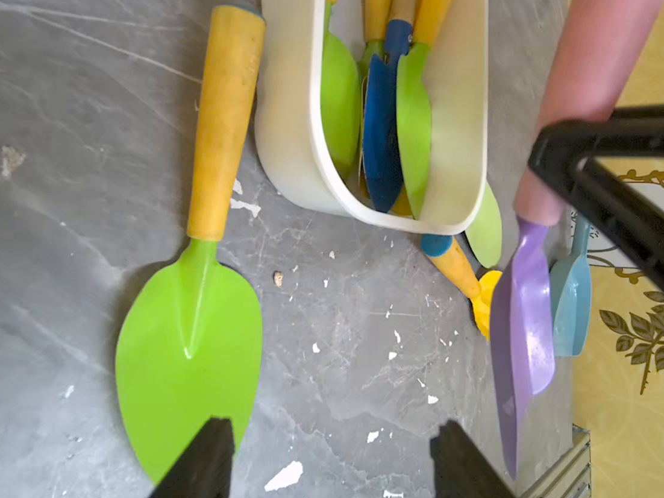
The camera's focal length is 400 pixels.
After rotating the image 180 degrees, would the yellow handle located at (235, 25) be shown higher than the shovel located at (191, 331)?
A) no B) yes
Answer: A)
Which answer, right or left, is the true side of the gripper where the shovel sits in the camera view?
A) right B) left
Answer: B)
